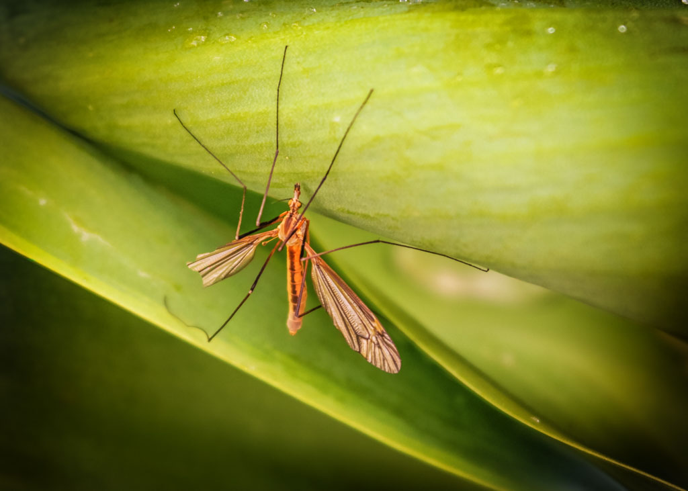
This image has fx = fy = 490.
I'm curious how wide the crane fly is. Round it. 4 cm
